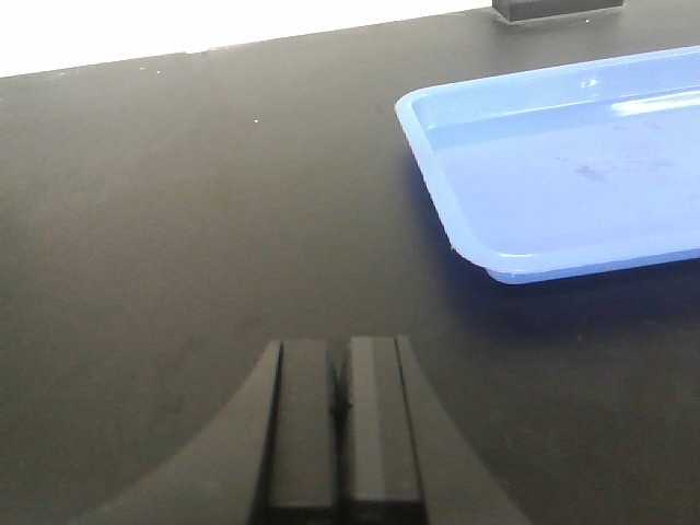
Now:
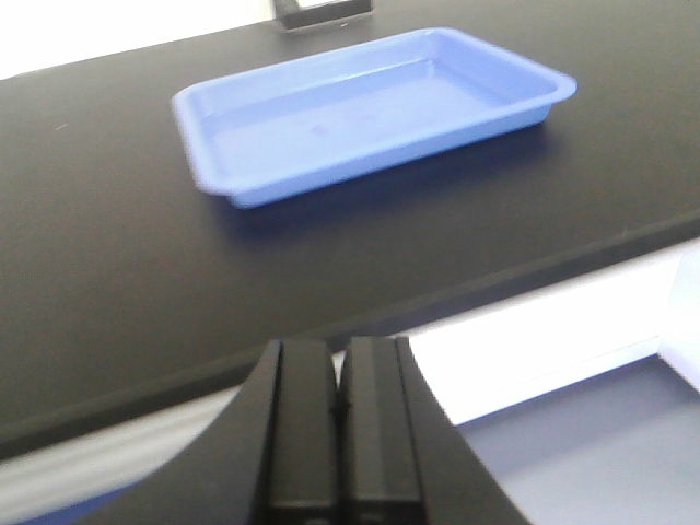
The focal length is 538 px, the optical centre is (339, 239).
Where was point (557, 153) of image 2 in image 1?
out of view
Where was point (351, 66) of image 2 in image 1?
[620, 83]
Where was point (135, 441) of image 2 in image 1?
out of view
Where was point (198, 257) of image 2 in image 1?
[442, 351]
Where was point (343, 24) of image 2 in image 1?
[586, 20]
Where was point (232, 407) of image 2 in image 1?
on the gripper
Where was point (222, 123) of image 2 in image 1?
[447, 142]
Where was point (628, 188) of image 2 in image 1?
out of view
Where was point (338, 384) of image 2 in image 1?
on the gripper
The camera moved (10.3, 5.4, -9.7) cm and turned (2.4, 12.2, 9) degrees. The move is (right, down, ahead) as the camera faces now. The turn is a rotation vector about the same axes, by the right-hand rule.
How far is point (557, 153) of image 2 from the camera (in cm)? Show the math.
Match in image 1: out of view, so can't triangulate
Depth by eye ≈ 43.4 cm
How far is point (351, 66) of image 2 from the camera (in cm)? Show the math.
Match in image 1: (620, 83)
Lens distortion: small
Corrected for the turn = (620, 83) rotated by (-2.4, -12.2, -9) degrees = (462, 88)
Disparity in x = 462 - 351 = 111 px
Pixels from centre = 462 - 339 = 123 px
Depth = (focal length * move right - pixels from centre * move ahead) / disparity = (538 * 10.3 - 123 * (-9.7)) / 111 = (5541.4 - (-1193.1)) / 111 = 6734.5 / 111 = 60.7 cm
